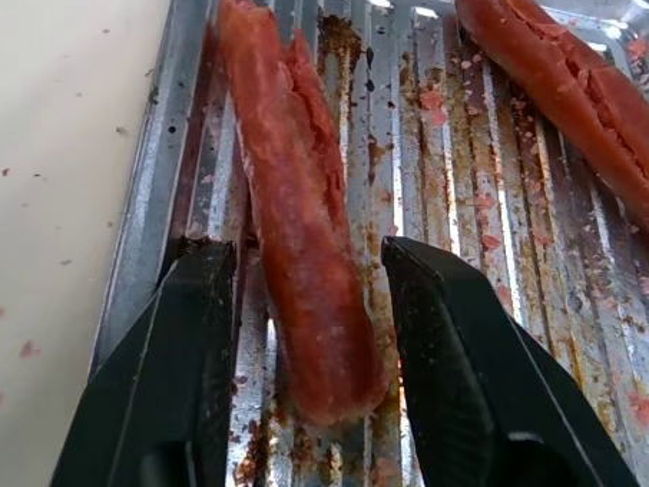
est. distance pixel column 429, row 152 to pixel column 440, row 449 (centimeters)	7.6
Distance (pixel column 621, row 174, pixel column 131, row 258) (centimeters)	10.7
depth of pixel column 36, row 205 (centimeters)	10.8
estimated depth of pixel column 440, row 449 (centimeters)	7.6
camera-to-pixel column 429, row 152 distance (centimeters)	13.4
distance from camera to pixel column 648, row 304 (centimeters)	13.4
